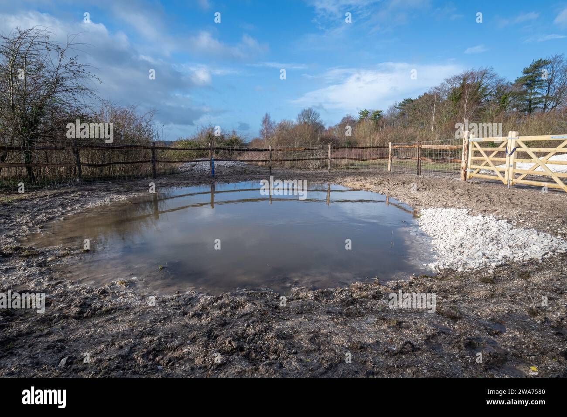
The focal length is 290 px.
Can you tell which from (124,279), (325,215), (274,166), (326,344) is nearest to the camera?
(326,344)

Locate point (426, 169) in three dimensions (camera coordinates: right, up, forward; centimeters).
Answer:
(791, 218, 1619)

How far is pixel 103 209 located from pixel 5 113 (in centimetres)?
551

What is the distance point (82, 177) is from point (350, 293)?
37.0ft

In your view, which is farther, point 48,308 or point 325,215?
point 325,215

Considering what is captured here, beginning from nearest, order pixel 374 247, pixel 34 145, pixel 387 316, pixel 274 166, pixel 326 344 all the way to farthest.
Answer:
1. pixel 326 344
2. pixel 387 316
3. pixel 374 247
4. pixel 34 145
5. pixel 274 166

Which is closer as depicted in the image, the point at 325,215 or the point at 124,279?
the point at 124,279

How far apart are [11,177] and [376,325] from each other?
463 inches

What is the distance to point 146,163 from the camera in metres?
13.3

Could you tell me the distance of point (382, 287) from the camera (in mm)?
3229

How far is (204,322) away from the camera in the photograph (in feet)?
8.23

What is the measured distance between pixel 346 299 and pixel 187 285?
5.72 ft

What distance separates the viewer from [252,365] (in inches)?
76.6

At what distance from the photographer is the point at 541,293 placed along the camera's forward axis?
293 centimetres

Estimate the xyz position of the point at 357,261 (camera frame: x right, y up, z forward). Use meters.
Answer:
(1.02, -0.72, 4.03)

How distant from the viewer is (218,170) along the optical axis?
52.4ft

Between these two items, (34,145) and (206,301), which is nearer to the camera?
(206,301)

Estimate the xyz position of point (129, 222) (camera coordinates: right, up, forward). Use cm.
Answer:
(-312, -29, 593)

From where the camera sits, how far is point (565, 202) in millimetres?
6555

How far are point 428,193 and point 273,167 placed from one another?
11808 millimetres

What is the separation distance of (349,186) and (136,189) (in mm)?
7900

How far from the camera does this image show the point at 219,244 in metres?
4.65

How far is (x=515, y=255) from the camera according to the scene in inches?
155
